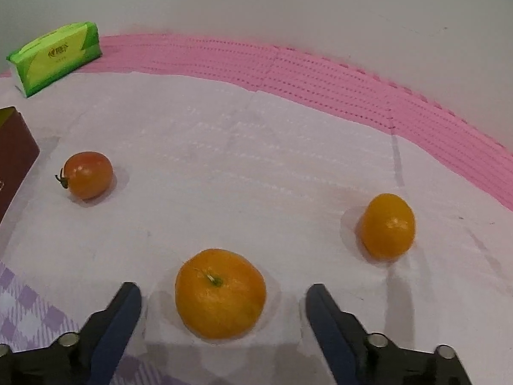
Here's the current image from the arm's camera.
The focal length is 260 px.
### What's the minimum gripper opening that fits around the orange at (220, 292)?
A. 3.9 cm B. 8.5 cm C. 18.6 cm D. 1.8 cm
A

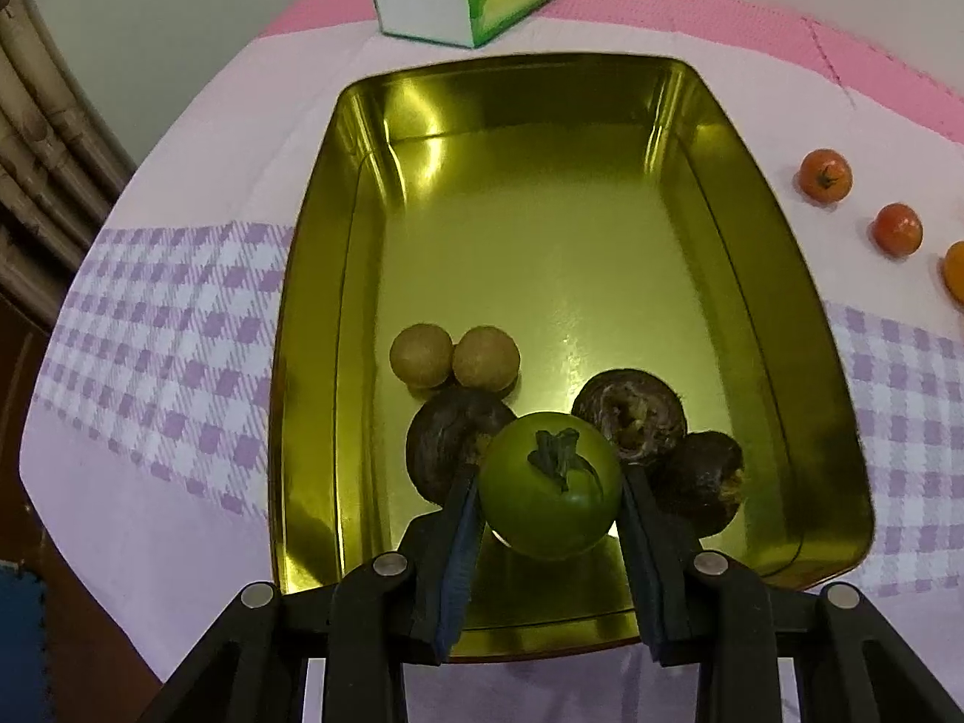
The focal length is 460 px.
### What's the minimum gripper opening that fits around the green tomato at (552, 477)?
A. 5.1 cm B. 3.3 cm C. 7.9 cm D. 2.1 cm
B

